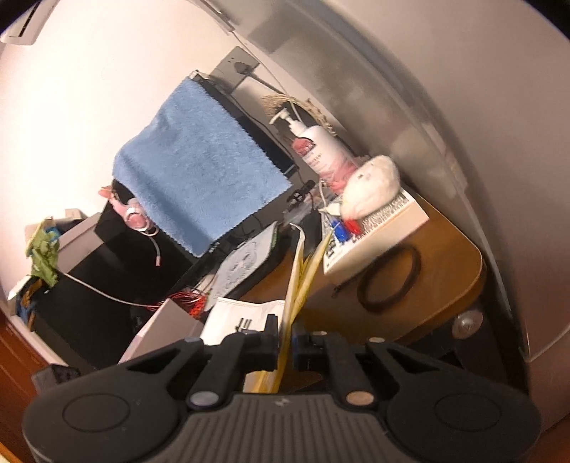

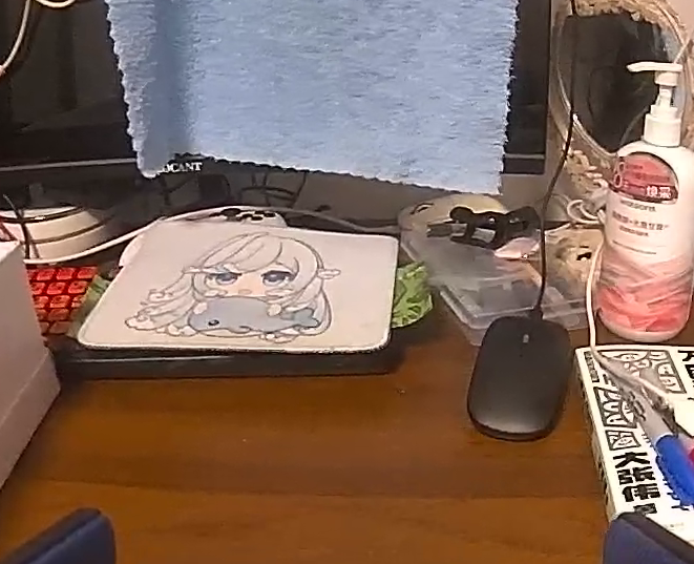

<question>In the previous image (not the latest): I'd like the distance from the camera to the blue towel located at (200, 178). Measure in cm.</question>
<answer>59.6 centimeters</answer>
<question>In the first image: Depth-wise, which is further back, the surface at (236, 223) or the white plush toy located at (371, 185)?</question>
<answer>The surface at (236, 223)</answer>
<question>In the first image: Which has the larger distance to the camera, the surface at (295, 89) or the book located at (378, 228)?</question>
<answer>The surface at (295, 89)</answer>
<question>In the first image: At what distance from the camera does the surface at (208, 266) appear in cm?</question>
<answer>76.1 centimeters</answer>
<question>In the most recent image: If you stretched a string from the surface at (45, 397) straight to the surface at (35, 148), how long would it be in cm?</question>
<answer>26.9 centimeters</answer>
